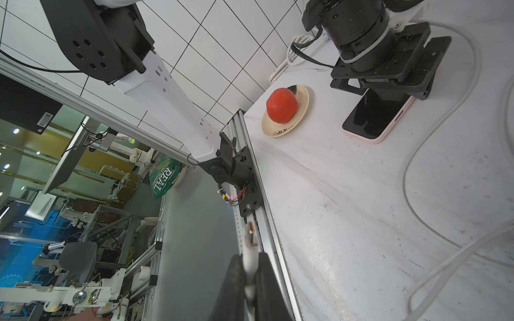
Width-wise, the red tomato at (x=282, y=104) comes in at 3 inches.
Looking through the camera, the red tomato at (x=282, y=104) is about 17 inches away.
